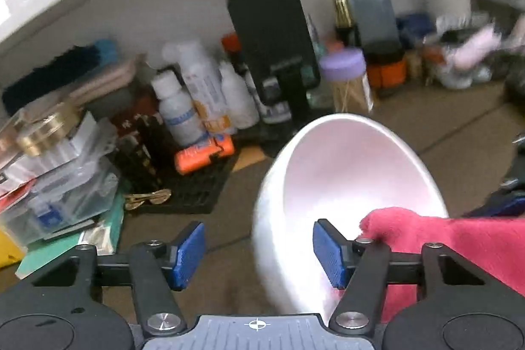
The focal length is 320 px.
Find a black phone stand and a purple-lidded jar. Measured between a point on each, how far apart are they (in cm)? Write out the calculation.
Black phone stand: pixel (278, 55), depth ≈ 29.1 cm
Purple-lidded jar: pixel (346, 77), depth ≈ 29.8 cm
Offset across the image ≈ 7.0 cm
Depth offset = 29.8 - 29.1 = 0.7 cm
Distance = √(offset across the image² + depth offset²) = √(7.0² + 0.7²) = 7.0 cm
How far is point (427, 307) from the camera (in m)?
0.06
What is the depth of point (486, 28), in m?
0.29
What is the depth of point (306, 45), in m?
0.29
